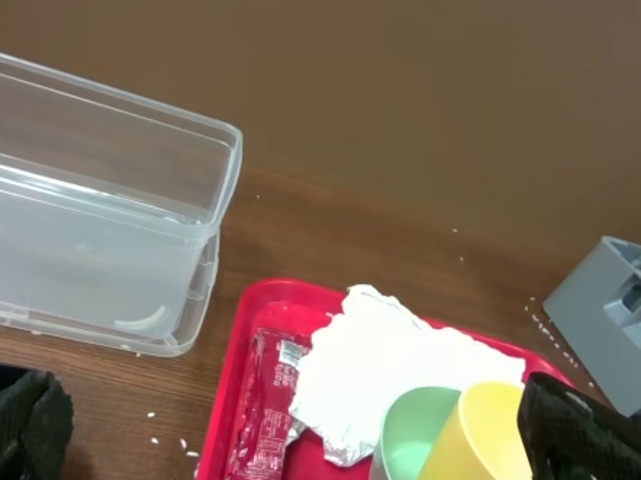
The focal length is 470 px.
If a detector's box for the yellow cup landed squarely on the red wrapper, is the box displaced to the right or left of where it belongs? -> Left.
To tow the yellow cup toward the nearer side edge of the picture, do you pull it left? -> No.
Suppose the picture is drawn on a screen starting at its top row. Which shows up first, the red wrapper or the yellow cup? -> The red wrapper.
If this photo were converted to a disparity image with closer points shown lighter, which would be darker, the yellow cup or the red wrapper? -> The red wrapper.
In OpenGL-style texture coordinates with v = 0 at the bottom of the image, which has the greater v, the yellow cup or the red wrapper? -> The red wrapper.
